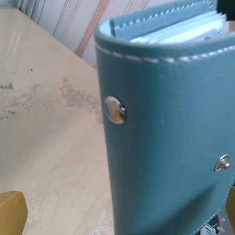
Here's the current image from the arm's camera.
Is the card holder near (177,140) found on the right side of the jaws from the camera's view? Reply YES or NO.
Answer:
YES
